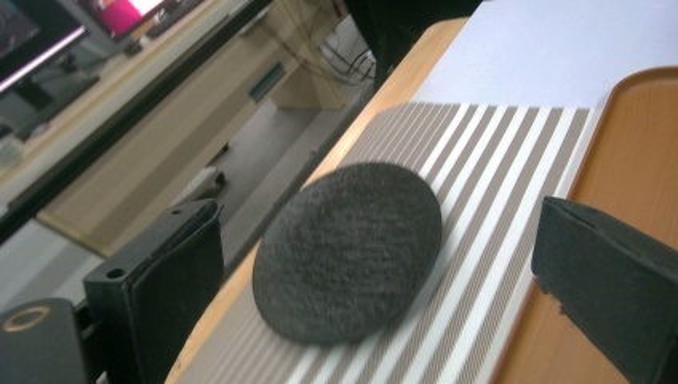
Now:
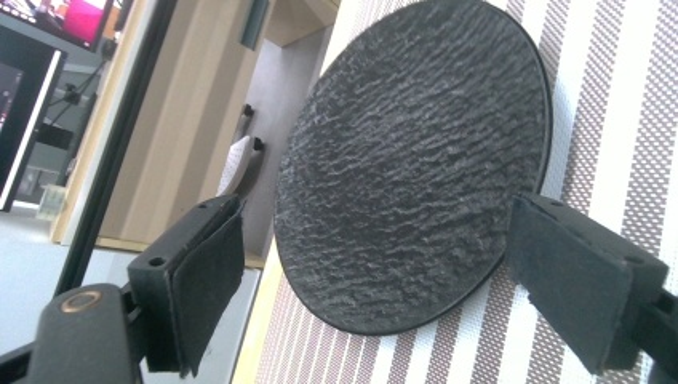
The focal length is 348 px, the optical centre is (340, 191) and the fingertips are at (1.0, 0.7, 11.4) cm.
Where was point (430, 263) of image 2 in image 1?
[353, 312]
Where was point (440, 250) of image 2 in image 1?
[361, 307]
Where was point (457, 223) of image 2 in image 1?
[375, 295]
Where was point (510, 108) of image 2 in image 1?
[421, 245]
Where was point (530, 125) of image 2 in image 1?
[426, 258]
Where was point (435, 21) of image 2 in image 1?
[402, 180]
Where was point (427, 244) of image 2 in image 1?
[355, 301]
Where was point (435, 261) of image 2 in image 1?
[356, 312]
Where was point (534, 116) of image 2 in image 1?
[429, 254]
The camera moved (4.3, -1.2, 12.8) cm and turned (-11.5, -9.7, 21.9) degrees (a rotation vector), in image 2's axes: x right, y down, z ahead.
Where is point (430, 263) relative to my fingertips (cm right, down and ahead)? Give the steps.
In image 1: (353, 312)
Lens distortion: small
With the camera's turn undone = (353, 312) rotated by (11.5, 9.7, -21.9) degrees = (441, 218)
Shift in y = 218 - 263 = -45 px
Pixels from centre = 218 - 191 = 27 px
Depth = (focal length * move down - pixels from centre * move ahead) / shift = (348 * (-1.2) - 27 * 12.8) / (-45) = (-417.6 - 345.6) / (-45) = -763.2 / (-45) = 17.0 cm
Right of the camera = (x - centre x) * depth / focal length = (430 - 340) * 17.0 / 348 = 4.4 cm
Down from the camera = (y - centre y) * depth / focal length = (263 - 191) * 17.0 / 348 = 3.5 cm
From the fingertips = (right, down, depth) - fingertips = (4.4, 3.5, 17.0) - (1.0, 0.7, 11.4) = (3.4, 2.8, 5.6) cm
Would closing now pinch that exact spot? no
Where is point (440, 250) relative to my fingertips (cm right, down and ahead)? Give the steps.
In image 1: (361, 307)
Lens distortion: small
With the camera's turn undone = (361, 307) rotated by (11.5, 9.7, -21.9) degrees = (447, 210)
Shift in y = 210 - 250 = -40 px
Pixels from centre = 210 - 191 = 19 px
Depth = (focal length * move down - pixels from centre * move ahead) / shift = (348 * (-1.2) - 19 * 12.8) / (-40) = (-417.6 - 243.2) / (-40) = -660.8 / (-40) = 16.5 cm
Right of the camera = (x - centre x) * depth / focal length = (440 - 340) * 16.5 / 348 = 4.7 cm
Down from the camera = (y - centre y) * depth / focal length = (250 - 191) * 16.5 / 348 = 2.8 cm
From the fingertips = (right, down, depth) - fingertips = (4.7, 2.8, 16.5) - (1.0, 0.7, 11.4) = (3.7, 2.1, 5.1) cm
Would closing now pinch that exact spot? no
